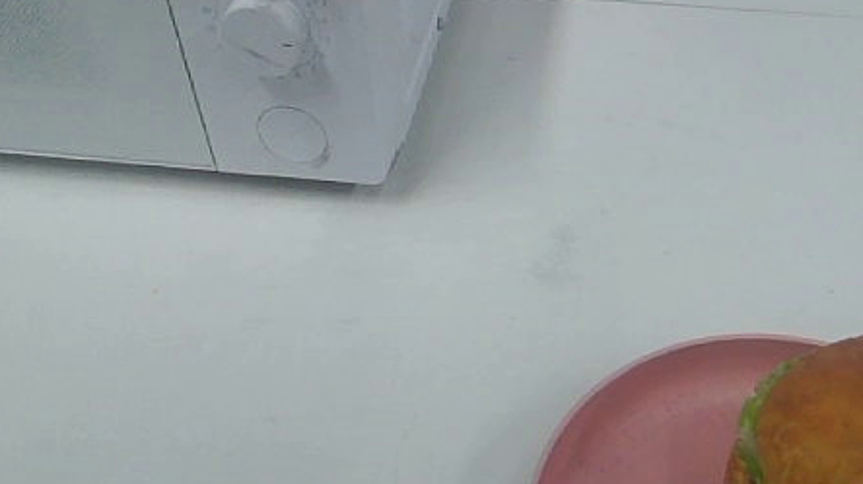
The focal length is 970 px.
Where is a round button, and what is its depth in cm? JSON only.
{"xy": [292, 135], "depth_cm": 49.8}
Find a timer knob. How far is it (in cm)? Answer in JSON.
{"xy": [263, 24], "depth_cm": 43.5}
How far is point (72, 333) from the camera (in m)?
0.469
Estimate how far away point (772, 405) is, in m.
0.356
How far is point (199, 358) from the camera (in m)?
0.460
